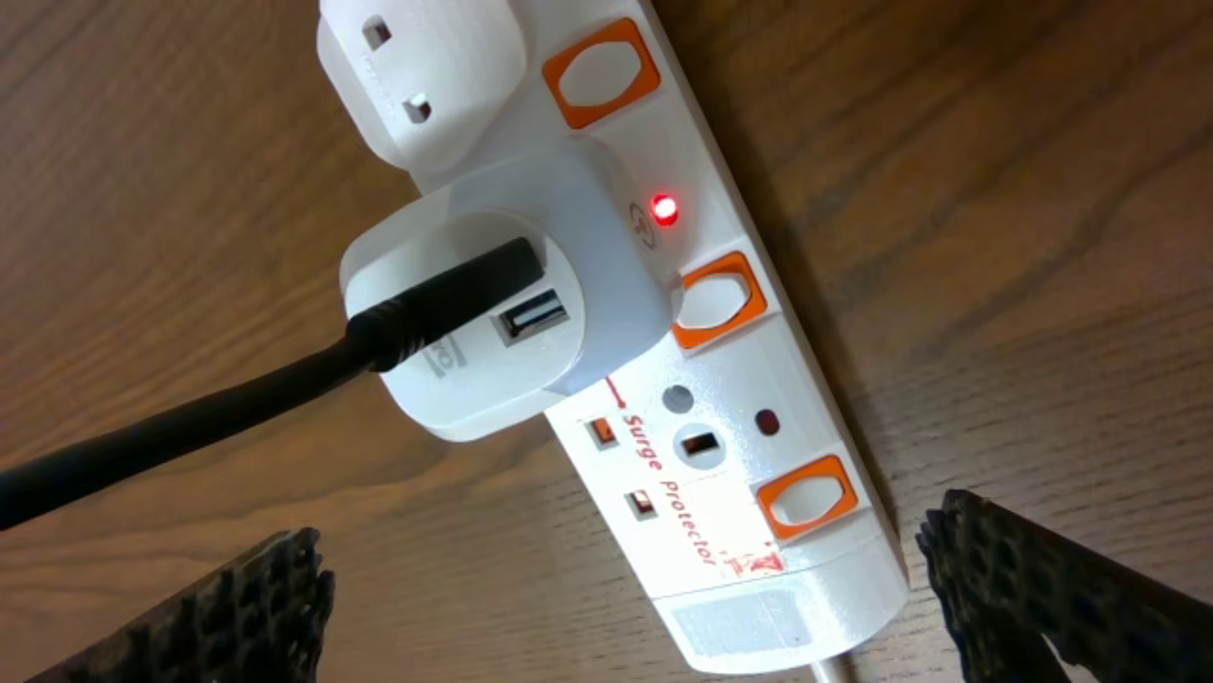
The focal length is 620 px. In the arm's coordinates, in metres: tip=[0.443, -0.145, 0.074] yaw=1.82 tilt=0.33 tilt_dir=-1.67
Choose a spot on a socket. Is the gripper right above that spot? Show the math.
Socket: at (759, 494)
Where the gripper would land: (676, 409)
Offset right in the image ~ 0.021 m
Offset up in the image ~ -0.020 m
Image right, in the arm's axes = (cos(yaw), sin(yaw)) = (cos(1.82), sin(1.82)) = (-0.247, 0.969)
Image up, in the arm's axes = (-sin(yaw), cos(yaw)) = (-0.969, -0.247)
Move = offset right * image right + offset up * image up = 0.021 * (-0.247, 0.969) + (-0.020) * (-0.969, -0.247) = (0.014, 0.025) m
Target = tip + move = (0.443, -0.145) + (0.014, 0.025) = (0.457, -0.120) m
Length of the move = sqrt(0.014**2 + 0.025**2) = 0.029 m
Lined up (within 0.02 m)? 0.029 >= 0.02, so no
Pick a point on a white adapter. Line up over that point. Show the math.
White adapter: at (465, 395)
Where the gripper would land: (676, 409)
Offset right in the image ~ -0.038 m
Offset up in the image ~ 0.013 m
Image right, in the arm's axes = (cos(yaw), sin(yaw)) = (cos(1.82), sin(1.82)) = (-0.247, 0.969)
Image up, in the arm's axes = (-sin(yaw), cos(yaw)) = (-0.969, -0.247)
Move = offset right * image right + offset up * image up = -0.038 * (-0.247, 0.969) + 0.013 * (-0.969, -0.247) = (-0.003, -0.040) m
Target = tip + move = (0.443, -0.145) + (-0.003, -0.040) = (0.440, -0.185) m
Length of the move = sqrt((-0.003)**2 + (-0.040)**2) = 0.040 m
Lined up before the move (within 0.02 m)? 0.040 >= 0.02, so no
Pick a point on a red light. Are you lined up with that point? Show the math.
Red light: at (662, 205)
Where the gripper would land: (676, 409)
Offset right in the image ~ -0.005 m
Offset up in the image ~ 0.049 m
Image right, in the arm's axes = (cos(yaw), sin(yaw)) = (cos(1.82), sin(1.82)) = (-0.247, 0.969)
Image up, in the arm's axes = (-sin(yaw), cos(yaw)) = (-0.969, -0.247)
Move = offset right * image right + offset up * image up = -0.005 * (-0.247, 0.969) + 0.049 * (-0.969, -0.247) = (-0.046, -0.017) m
Target = tip + move = (0.443, -0.145) + (-0.046, -0.017) = (0.397, -0.162) m
Length of the move = sqrt((-0.046)**2 + (-0.017)**2) = 0.049 m
Lined up (within 0.02 m)? 0.049 >= 0.02, so no
